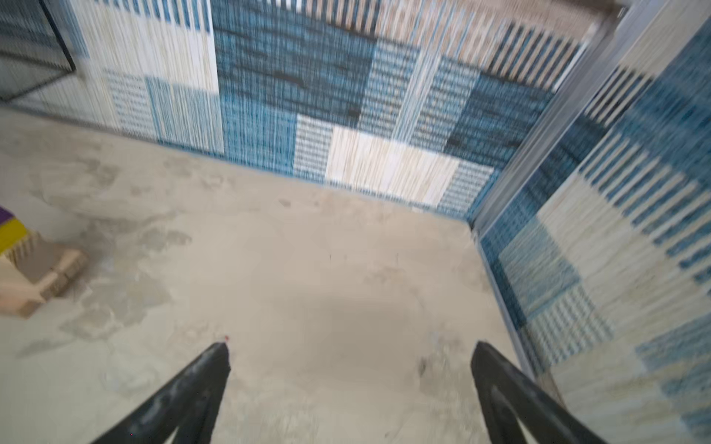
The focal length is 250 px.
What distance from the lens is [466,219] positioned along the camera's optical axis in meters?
0.573

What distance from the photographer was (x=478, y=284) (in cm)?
41.6

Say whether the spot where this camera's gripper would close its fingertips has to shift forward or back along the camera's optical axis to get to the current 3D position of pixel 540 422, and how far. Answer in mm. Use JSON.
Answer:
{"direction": "back", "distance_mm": 31}

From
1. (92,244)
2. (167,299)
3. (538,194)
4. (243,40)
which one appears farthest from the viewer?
(538,194)

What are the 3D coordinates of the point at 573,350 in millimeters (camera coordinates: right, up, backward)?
(291, -162, -328)

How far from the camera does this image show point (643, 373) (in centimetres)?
25.7

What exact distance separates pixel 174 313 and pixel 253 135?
33.0cm

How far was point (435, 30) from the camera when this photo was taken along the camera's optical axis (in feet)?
1.215

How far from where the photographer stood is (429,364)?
307 mm

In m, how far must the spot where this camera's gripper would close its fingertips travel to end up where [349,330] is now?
0.233

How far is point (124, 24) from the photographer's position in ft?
1.294

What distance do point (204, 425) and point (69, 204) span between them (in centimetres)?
43.5

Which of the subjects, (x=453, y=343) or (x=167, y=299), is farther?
(x=453, y=343)

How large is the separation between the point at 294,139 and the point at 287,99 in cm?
7.0

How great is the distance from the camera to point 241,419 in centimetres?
23.1

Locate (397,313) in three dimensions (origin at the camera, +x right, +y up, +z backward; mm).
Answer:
(63, -123, -344)

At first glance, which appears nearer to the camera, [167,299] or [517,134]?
[167,299]

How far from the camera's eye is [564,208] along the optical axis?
0.379 m

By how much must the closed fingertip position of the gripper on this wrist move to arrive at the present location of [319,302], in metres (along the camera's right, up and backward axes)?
(-0.040, -0.053, -0.235)

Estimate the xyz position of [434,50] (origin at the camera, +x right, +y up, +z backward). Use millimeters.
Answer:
(128, 242, -386)

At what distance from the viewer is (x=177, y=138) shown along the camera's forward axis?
502mm

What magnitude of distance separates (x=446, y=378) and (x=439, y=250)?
0.203 metres

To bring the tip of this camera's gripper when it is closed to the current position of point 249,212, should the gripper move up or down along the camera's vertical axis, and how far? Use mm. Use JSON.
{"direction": "up", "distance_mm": 59}

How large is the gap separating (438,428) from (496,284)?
0.279 metres

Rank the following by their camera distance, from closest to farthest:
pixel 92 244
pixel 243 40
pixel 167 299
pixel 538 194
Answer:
1. pixel 167 299
2. pixel 92 244
3. pixel 243 40
4. pixel 538 194

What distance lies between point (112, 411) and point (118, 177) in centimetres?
32.8

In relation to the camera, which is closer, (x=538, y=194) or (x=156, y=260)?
(x=156, y=260)
